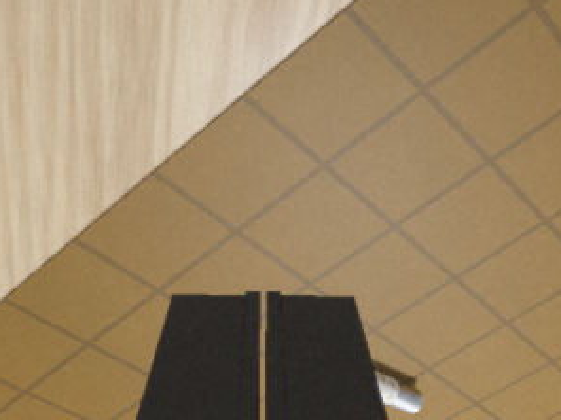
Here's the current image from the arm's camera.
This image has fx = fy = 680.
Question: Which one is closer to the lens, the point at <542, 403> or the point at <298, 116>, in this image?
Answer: The point at <298, 116>.

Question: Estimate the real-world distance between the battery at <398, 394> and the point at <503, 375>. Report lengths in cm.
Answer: Approximately 5.0 centimeters.

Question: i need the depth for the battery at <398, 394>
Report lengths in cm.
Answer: Approximately 28.8 centimeters.

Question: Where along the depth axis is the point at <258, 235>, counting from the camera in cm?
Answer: Approximately 23.3 centimeters.

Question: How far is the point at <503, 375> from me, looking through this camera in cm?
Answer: Approximately 30.4 centimeters.

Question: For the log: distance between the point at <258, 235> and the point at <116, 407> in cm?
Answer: Approximately 10.9 centimeters.

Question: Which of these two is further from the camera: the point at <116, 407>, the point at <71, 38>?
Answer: The point at <116, 407>.

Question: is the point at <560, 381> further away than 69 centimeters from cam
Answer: Nope.

